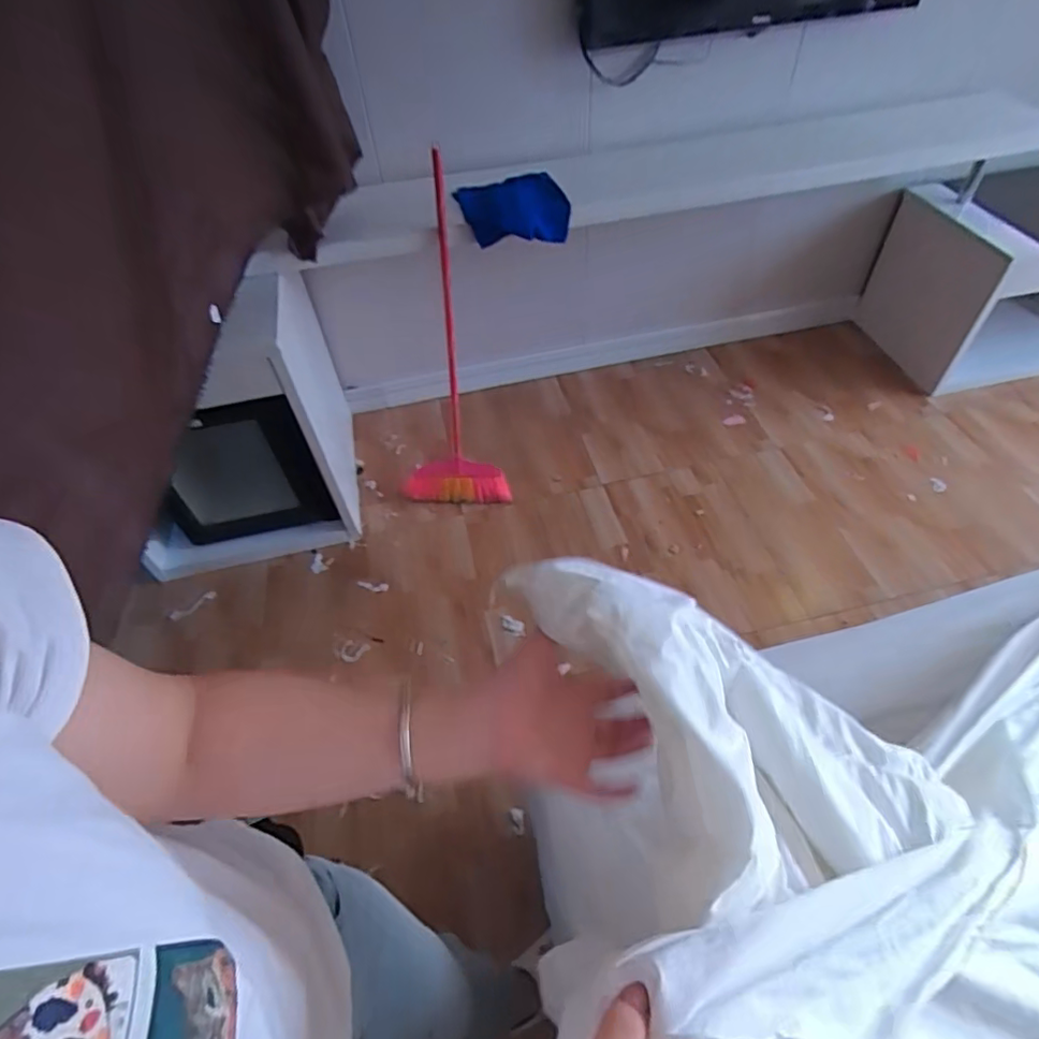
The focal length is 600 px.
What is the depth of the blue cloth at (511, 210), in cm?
146.8
